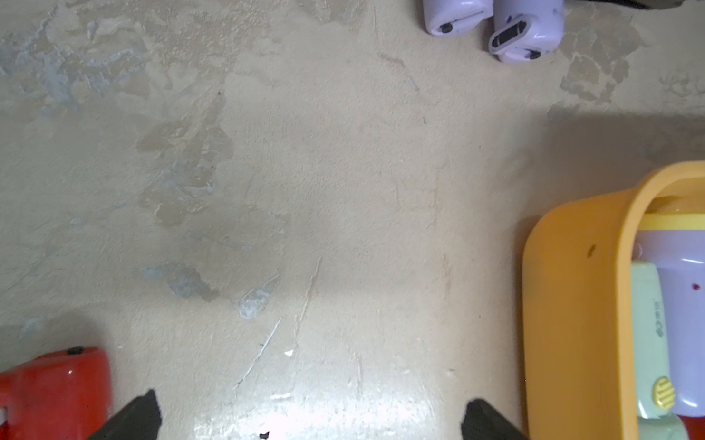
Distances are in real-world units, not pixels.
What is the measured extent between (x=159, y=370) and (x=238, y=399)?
1.73 inches

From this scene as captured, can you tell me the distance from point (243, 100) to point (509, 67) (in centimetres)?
18.2

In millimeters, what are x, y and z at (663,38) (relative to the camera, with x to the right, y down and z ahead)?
(242, -133, 290)

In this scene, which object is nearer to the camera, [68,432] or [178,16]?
[68,432]

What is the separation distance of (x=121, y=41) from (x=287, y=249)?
136 mm

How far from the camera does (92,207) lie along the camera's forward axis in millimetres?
149

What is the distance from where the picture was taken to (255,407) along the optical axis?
0.544 feet

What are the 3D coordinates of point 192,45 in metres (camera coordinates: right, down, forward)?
(-0.089, -0.090, 0.171)

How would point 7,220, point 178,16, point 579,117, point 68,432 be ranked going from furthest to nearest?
point 579,117 > point 178,16 > point 7,220 > point 68,432

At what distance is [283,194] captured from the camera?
0.181 meters

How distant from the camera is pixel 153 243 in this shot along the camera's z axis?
0.156m

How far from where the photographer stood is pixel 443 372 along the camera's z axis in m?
0.205

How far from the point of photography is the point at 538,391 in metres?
0.205

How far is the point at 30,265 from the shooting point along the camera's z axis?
137 mm

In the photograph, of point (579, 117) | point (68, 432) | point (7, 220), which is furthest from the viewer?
point (579, 117)

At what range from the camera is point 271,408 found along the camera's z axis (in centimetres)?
16.9

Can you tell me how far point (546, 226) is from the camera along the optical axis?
0.209 metres

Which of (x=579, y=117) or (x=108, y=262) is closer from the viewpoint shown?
(x=108, y=262)

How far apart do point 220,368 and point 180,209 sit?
0.083m

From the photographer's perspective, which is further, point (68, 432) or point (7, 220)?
point (7, 220)

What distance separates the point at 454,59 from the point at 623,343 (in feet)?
0.574

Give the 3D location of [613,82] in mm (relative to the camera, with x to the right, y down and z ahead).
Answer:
(192, -95, 269)

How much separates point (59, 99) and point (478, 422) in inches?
8.70
